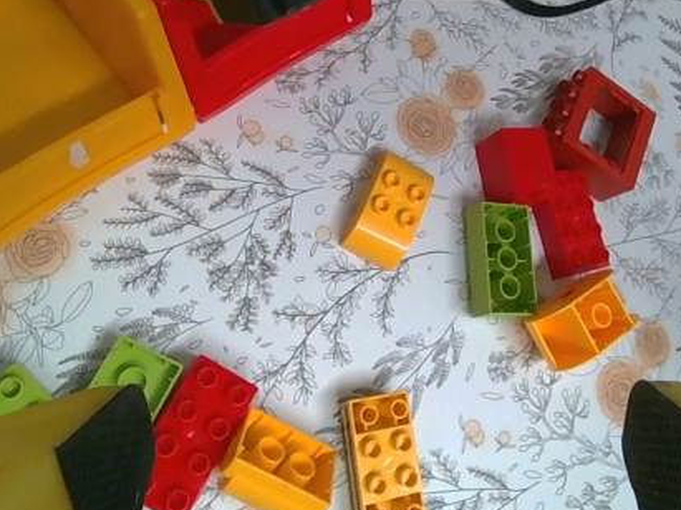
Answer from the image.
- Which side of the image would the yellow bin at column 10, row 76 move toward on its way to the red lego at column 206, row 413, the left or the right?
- right
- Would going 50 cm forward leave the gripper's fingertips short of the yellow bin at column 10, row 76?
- no
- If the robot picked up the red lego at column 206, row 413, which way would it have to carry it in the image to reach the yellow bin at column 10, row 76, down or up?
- up
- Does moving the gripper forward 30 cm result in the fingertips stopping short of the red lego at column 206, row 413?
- no
